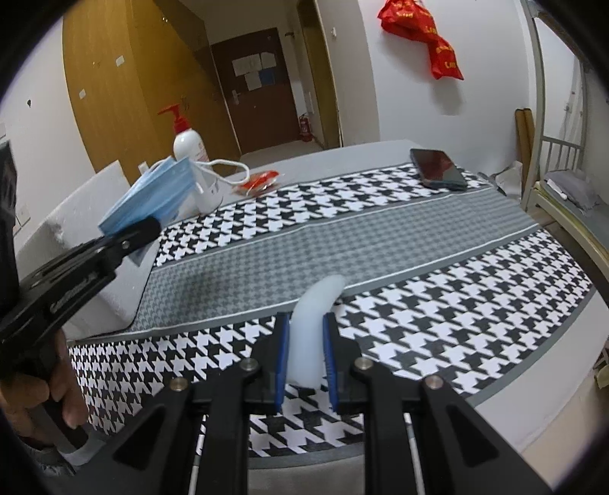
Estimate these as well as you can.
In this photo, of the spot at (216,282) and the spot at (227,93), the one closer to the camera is the spot at (216,282).
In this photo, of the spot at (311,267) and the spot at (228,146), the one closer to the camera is the spot at (311,267).
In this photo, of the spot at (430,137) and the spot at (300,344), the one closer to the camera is the spot at (300,344).
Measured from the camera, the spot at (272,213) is 32.6 cm away.
